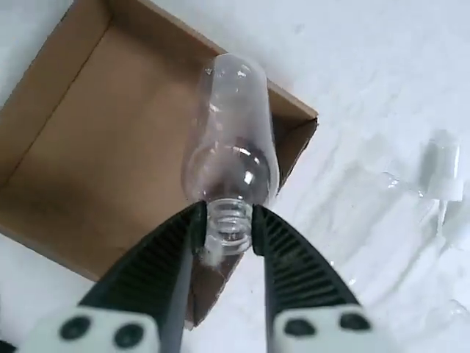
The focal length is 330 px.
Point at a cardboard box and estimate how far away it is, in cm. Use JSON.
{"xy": [95, 118], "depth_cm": 24.5}
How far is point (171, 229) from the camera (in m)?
0.12
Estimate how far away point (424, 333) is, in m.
0.28
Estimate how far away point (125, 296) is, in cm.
8.6
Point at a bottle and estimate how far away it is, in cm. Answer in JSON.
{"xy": [230, 168], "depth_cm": 15.1}
